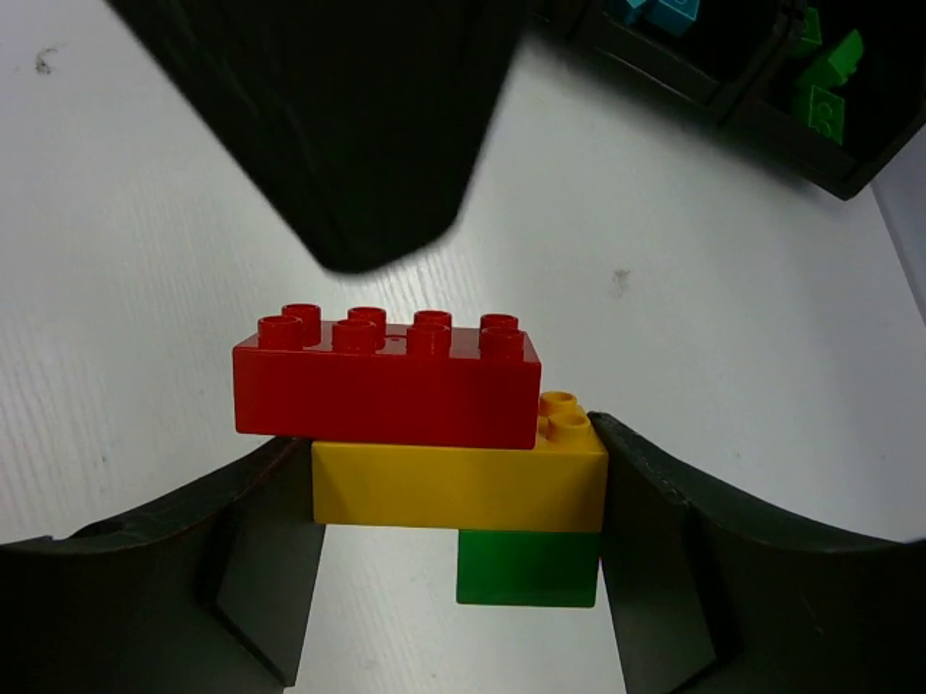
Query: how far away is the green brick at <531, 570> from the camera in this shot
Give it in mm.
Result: I'd say 124 millimetres.
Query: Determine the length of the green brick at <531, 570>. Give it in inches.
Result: 1.2 inches end to end.
